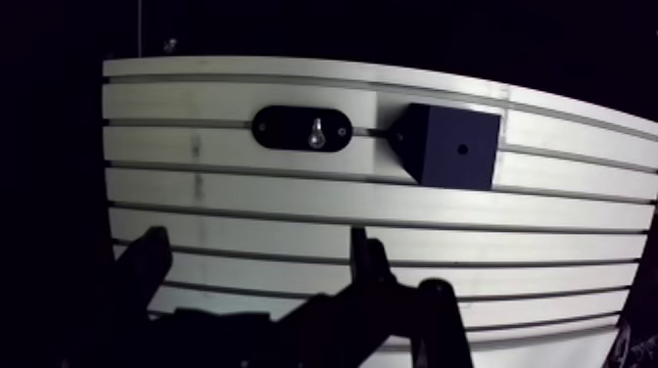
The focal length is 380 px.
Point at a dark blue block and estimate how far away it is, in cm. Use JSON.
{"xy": [442, 137], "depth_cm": 32.9}
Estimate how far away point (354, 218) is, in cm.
42.5
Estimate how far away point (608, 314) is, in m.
0.48
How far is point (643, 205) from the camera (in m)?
0.43
